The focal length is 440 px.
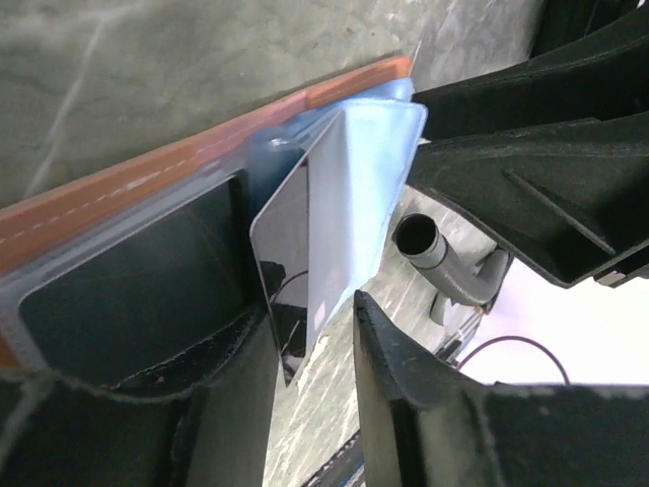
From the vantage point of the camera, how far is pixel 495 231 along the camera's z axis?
161 mm

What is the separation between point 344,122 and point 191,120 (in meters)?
0.05

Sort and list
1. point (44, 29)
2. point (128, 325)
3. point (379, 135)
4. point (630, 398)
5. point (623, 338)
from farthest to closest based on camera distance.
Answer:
point (623, 338)
point (379, 135)
point (128, 325)
point (44, 29)
point (630, 398)

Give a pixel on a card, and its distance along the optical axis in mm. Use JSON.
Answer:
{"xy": [296, 244], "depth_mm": 135}

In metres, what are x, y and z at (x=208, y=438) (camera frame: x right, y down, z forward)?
(-0.017, 0.029, 0.065)

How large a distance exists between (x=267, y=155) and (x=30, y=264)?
60 millimetres

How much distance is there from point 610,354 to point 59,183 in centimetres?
83.6

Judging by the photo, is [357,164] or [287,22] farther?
[357,164]

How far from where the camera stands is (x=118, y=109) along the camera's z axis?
8.4cm

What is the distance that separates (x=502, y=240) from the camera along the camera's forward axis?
16.1 centimetres

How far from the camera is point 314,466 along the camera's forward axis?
0.999 ft

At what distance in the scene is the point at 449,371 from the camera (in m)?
0.08

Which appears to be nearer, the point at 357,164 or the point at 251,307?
the point at 251,307

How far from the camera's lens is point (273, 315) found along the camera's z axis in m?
0.13

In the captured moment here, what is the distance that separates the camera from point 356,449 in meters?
0.39

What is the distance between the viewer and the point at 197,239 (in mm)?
108

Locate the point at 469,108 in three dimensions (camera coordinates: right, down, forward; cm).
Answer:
(5.6, -5.2, 16.7)
